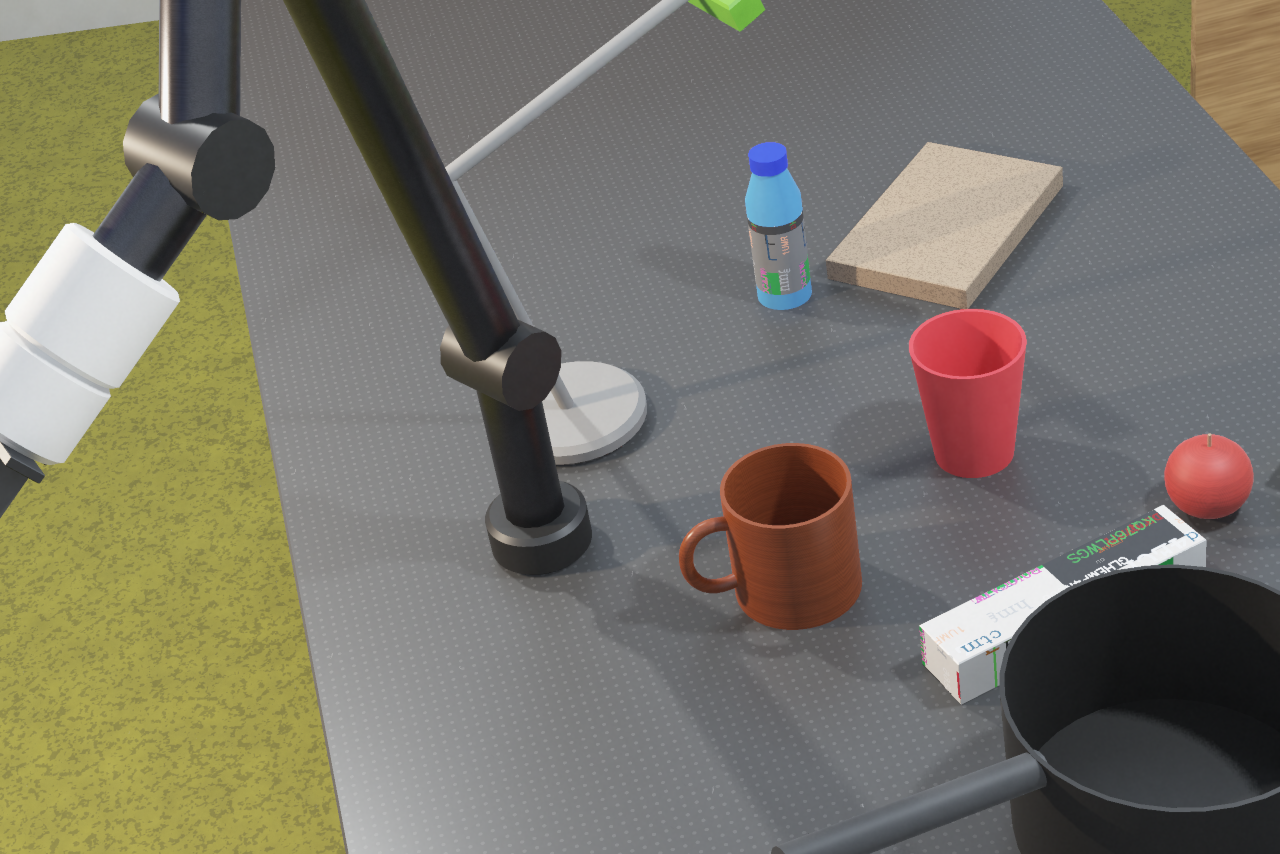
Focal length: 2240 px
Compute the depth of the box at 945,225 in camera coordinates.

1.86 meters

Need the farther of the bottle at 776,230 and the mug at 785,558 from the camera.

the bottle

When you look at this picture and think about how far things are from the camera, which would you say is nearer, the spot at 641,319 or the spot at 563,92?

the spot at 563,92

